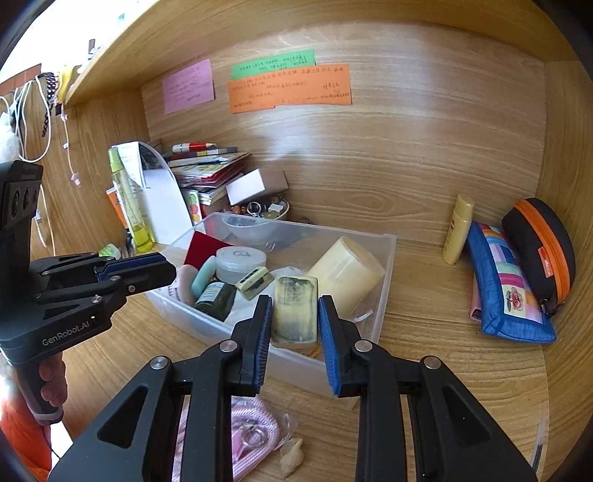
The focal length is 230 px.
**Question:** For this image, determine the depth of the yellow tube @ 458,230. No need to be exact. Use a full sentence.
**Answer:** The yellow tube @ 458,230 lies at roughly 10 in from the camera.

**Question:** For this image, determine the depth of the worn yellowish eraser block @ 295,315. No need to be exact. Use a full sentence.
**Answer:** The worn yellowish eraser block @ 295,315 lies at roughly 5 in from the camera.

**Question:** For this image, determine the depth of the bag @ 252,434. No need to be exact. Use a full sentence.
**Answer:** The bag @ 252,434 lies at roughly 5 in from the camera.

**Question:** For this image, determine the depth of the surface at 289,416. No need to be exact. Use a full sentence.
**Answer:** The surface at 289,416 lies at roughly 6 in from the camera.

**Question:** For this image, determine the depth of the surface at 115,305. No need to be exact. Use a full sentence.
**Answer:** The surface at 115,305 lies at roughly 4 in from the camera.

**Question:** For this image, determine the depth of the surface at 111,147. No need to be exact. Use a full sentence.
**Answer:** The surface at 111,147 lies at roughly 14 in from the camera.

